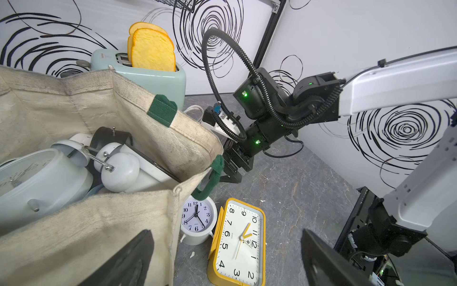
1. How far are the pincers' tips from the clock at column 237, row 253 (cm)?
25.3 cm
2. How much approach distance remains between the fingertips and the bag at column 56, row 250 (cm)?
0.9 cm
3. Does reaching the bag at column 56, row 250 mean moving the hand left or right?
left
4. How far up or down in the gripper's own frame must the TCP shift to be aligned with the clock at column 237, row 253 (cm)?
22.2 cm down
